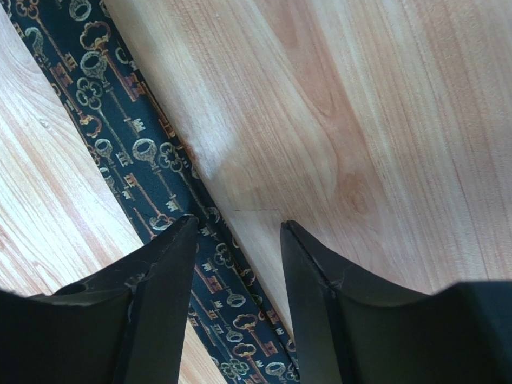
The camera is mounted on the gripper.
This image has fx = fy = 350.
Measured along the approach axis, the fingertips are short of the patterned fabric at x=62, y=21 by 44 mm.
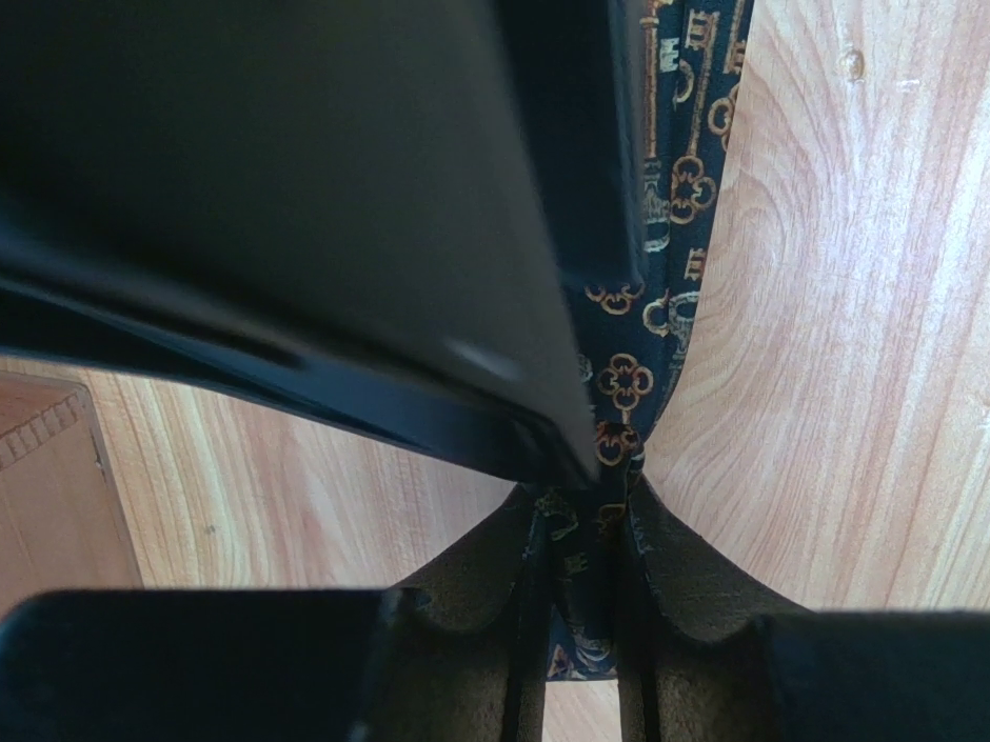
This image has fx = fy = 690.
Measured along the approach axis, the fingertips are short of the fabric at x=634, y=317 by 6 mm.
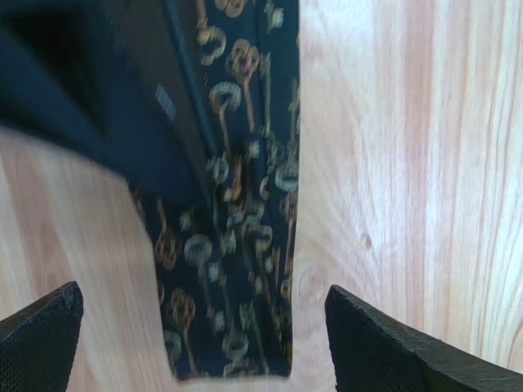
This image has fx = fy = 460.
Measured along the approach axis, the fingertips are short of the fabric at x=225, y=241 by 18 mm.
